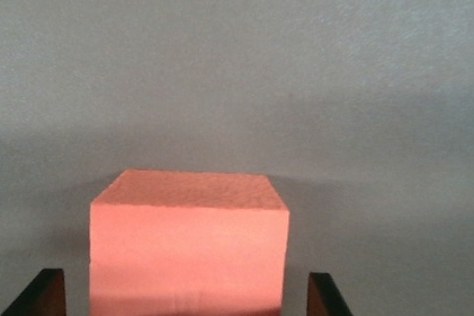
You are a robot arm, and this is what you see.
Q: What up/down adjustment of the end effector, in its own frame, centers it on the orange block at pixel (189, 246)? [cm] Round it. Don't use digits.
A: Three centimetres up
